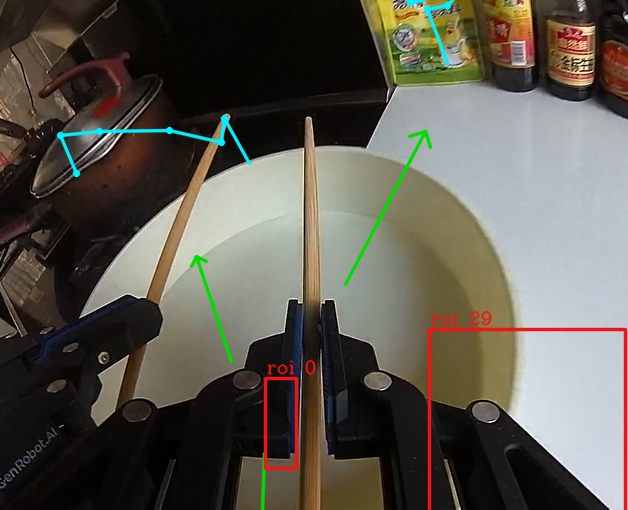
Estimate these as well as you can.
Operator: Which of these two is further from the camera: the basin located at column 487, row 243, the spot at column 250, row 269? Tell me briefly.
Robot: The spot at column 250, row 269, by depth.
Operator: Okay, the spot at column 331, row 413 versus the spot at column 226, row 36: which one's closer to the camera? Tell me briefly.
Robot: The spot at column 331, row 413 is the nearer one.
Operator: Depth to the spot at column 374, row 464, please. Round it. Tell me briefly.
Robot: It's 16 centimetres away.
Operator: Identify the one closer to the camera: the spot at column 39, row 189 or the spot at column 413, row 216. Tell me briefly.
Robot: Closer: the spot at column 413, row 216
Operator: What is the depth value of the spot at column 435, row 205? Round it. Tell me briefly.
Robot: Close to 19 centimetres.
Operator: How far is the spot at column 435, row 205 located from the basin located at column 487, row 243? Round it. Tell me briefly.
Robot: Roughly 5 centimetres in a straight line.
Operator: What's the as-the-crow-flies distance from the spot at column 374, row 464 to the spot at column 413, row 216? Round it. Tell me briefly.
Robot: approx 15 centimetres
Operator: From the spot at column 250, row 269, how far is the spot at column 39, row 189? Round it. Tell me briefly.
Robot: roughly 24 centimetres
